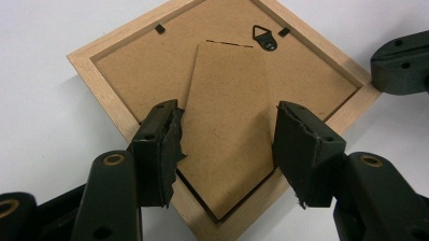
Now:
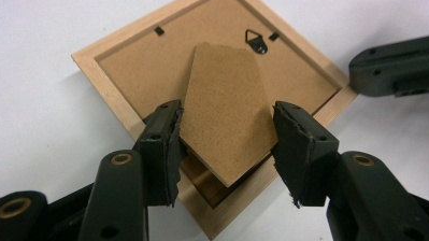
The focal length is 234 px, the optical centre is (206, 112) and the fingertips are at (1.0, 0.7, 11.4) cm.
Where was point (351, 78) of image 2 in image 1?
[373, 74]
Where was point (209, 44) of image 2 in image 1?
[213, 42]
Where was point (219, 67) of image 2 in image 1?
[223, 65]
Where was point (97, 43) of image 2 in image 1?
[94, 43]
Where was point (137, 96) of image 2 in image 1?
[134, 97]
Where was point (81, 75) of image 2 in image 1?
[78, 79]
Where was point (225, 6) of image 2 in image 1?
[230, 2]
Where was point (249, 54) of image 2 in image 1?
[257, 51]
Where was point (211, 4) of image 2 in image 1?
[215, 0]
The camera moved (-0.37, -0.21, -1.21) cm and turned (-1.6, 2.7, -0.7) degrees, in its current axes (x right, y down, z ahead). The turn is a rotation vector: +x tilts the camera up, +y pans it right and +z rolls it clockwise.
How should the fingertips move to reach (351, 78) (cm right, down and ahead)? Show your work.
Match in image 1: (373, 74)
Lens distortion: small
With the camera's turn undone = (373, 74) rotated by (1.6, -2.7, 0.7) degrees = (358, 71)
Shift in x = 358 - 351 = 7 px, too small to triangulate
Estimated depth: about 12.9 cm
Right of the camera = (x - centre x) * depth / focal length = (351 - 206) * 12.9 / 234 = 8.0 cm
Down from the camera = (y - centre y) * depth / focal length = (78 - 112) * 12.9 / 234 = -1.9 cm
Offset = (right, down, depth) - fingertips = (8.0, -1.9, 12.9) - (1.0, 0.7, 11.4) = (7.0, -2.6, 1.5) cm
Between the fingers? no
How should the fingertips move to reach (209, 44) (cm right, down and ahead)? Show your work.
Match in image 1: (213, 42)
Lens distortion: small
With the camera's turn undone = (213, 42) rotated by (1.6, -2.7, 0.7) degrees = (203, 35)
Shift in y = 35 - 44 = -9 px, too small to triangulate
Estimated depth: about 13.9 cm
Right of the camera = (x - centre x) * depth / focal length = (209 - 206) * 13.9 / 234 = 0.2 cm
Down from the camera = (y - centre y) * depth / focal length = (44 - 112) * 13.9 / 234 = -4.0 cm
Offset = (right, down, depth) - fingertips = (0.2, -4.0, 13.9) - (1.0, 0.7, 11.4) = (-0.8, -4.7, 2.5) cm
Between the fingers? no
